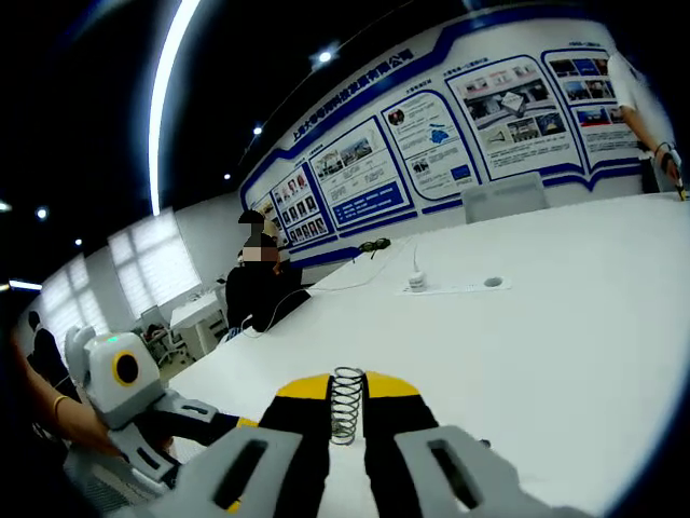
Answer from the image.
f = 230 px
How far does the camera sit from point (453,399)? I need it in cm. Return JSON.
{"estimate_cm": 20}

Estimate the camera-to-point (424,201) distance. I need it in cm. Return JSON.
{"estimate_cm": 215}

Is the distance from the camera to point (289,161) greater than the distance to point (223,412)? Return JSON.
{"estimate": true}

